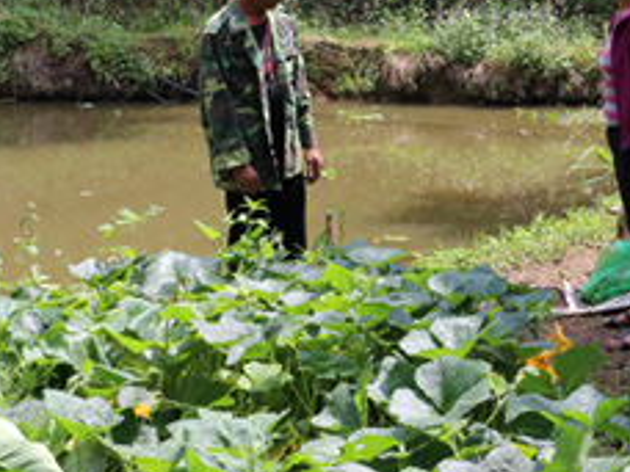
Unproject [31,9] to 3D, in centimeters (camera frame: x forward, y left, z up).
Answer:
(1490, 310, 248)

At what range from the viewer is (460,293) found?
10.1 feet

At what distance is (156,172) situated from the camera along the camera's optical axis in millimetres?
10205

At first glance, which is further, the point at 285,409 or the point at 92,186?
the point at 92,186

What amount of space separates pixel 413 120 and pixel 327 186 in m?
2.74

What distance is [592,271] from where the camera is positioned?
21.8 feet

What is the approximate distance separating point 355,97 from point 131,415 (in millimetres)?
11222

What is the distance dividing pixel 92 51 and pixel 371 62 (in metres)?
2.82

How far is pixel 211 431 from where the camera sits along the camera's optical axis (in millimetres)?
2132

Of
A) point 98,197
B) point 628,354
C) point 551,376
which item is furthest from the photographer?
point 98,197

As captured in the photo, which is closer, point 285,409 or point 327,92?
point 285,409

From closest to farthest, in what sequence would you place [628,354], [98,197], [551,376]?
1. [551,376]
2. [628,354]
3. [98,197]

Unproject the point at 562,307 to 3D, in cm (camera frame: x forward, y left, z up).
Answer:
(595, -110, -32)

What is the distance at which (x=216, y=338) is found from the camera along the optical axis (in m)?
2.59

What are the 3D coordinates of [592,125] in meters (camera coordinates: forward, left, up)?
(11.69, -2.42, 0.96)

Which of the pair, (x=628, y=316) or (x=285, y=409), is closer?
(x=285, y=409)

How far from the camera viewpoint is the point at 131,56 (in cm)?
1366

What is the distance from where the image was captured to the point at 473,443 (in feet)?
7.33

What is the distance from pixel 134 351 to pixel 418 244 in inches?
224

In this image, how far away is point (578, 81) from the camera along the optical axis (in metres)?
12.8

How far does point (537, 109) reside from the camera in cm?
1262

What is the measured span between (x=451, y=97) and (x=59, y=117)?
12.4 feet

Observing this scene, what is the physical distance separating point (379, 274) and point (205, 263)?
1.51ft
